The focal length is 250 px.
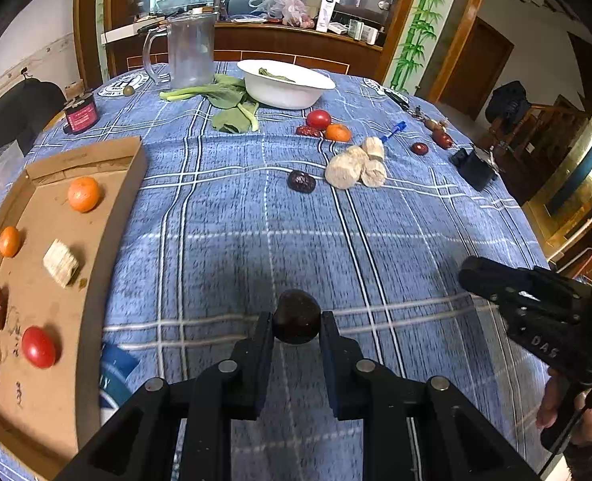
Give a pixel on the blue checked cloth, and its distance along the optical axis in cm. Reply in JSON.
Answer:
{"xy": [226, 241], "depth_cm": 18.7}

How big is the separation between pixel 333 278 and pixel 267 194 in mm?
98

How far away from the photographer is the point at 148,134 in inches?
10.25

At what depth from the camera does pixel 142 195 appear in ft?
0.66

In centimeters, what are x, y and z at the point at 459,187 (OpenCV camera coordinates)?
(23.2, -7.9, 28.8)

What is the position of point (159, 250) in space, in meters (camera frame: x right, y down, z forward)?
(-0.106, 0.007, 0.169)

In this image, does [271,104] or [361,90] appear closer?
[271,104]

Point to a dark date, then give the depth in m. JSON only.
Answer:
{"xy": [297, 316], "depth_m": 0.109}

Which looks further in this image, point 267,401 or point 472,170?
point 472,170

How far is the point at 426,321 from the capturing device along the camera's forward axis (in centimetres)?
17.5

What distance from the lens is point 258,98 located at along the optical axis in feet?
1.02

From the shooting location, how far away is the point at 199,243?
182 millimetres

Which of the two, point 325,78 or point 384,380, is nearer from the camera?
point 384,380

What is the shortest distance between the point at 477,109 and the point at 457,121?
0.95 m

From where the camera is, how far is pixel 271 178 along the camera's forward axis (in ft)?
0.77

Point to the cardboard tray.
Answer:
[98,241]

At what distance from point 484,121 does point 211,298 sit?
521.2cm

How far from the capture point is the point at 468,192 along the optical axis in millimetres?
302

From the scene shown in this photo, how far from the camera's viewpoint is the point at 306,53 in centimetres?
70.8

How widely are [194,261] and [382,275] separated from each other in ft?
0.49
